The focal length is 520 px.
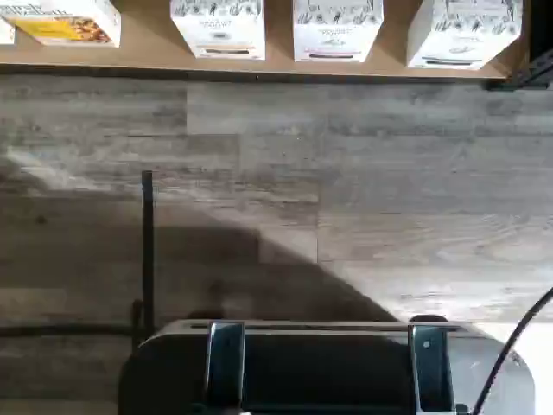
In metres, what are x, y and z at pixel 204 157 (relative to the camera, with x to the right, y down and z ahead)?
(-0.148, -0.110, 0.967)

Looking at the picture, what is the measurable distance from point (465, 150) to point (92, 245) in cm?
70.7

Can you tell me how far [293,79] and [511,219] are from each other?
47.0 centimetres

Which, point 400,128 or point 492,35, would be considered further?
point 400,128

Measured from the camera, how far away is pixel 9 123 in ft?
3.205

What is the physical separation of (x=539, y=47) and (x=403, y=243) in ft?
1.271

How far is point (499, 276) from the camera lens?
95.0 cm

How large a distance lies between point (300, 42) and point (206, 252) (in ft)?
1.346

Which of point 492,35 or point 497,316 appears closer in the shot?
point 492,35

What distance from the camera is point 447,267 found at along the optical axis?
95.3 centimetres

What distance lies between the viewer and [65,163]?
3.194 feet

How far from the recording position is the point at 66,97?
974 mm

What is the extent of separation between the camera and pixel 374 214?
957 mm

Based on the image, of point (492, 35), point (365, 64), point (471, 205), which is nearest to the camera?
point (492, 35)

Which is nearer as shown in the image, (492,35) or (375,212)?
(492,35)

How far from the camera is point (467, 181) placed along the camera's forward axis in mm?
953

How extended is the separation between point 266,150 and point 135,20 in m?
0.315

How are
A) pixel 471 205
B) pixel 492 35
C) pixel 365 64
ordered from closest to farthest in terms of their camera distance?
pixel 492 35, pixel 365 64, pixel 471 205

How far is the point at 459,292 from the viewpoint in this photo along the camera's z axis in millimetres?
952

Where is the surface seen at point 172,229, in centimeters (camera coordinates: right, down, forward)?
(-20.8, 2.3, 96.8)

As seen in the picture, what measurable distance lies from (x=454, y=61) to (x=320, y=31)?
241 millimetres

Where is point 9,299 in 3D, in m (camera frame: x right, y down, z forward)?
(-0.509, 0.153, 0.974)

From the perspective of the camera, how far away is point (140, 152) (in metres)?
0.970
